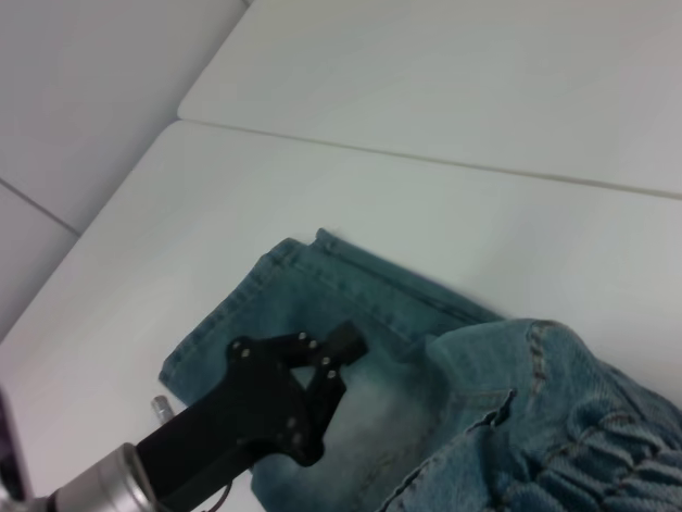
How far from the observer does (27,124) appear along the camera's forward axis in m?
0.776

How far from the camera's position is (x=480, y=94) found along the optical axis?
0.575 metres

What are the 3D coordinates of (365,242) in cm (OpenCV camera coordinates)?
(2.1, -1.1, 55.3)

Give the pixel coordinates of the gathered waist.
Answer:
(613,475)

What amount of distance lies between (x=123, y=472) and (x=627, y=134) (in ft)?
1.289

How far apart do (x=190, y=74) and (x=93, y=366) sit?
43.4 centimetres

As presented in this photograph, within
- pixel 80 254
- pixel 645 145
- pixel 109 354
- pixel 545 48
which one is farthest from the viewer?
pixel 80 254

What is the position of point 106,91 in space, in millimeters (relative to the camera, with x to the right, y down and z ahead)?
(-291, -204, 831)

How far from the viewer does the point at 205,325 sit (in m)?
0.597

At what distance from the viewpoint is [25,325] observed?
0.784 meters

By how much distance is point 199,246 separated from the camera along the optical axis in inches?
26.91

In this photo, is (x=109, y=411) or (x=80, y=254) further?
(x=80, y=254)

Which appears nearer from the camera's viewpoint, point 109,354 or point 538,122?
point 538,122

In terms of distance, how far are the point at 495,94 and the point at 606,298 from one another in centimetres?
22.8

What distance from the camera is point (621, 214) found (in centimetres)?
43.6

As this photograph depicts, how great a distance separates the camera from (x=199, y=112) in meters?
0.845

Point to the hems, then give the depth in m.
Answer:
[227, 312], 0.591 m

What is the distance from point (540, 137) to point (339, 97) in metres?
0.251

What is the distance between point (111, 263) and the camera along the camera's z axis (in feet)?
2.487
